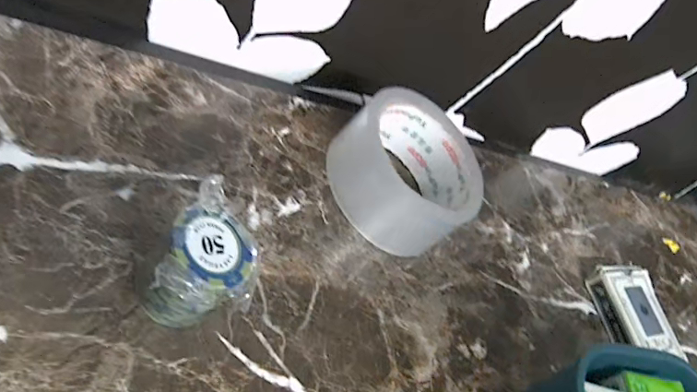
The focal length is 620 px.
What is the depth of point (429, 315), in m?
0.408
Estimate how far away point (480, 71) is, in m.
0.505
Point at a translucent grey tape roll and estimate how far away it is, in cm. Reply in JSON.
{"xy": [400, 215], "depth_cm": 39.1}
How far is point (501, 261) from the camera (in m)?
0.476
